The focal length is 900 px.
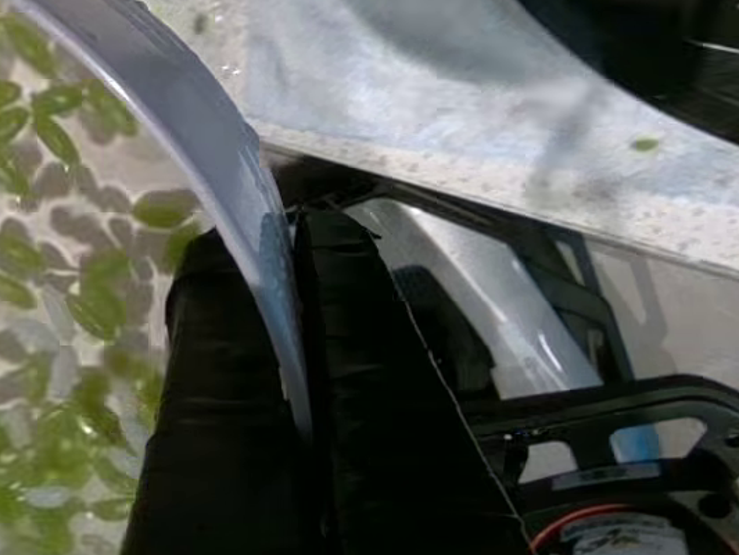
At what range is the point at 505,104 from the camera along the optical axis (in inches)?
13.19

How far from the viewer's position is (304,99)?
0.35m

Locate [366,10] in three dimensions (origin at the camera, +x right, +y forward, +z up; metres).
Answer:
(-0.002, 0.330, 0.097)

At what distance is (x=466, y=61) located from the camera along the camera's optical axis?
33.0 centimetres

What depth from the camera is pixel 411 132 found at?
1.146ft

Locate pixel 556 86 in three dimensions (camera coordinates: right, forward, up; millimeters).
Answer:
(63, 327, 67)

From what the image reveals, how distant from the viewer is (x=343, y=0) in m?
0.33

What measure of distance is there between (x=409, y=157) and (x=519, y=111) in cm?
4.5

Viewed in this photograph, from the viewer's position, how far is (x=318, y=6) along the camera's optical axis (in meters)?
0.33

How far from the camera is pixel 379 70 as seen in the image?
34.0cm

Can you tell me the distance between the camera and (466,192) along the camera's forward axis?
0.36 meters

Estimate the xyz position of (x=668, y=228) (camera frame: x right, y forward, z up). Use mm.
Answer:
(108, 351, 18)

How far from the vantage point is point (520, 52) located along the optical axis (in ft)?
1.06
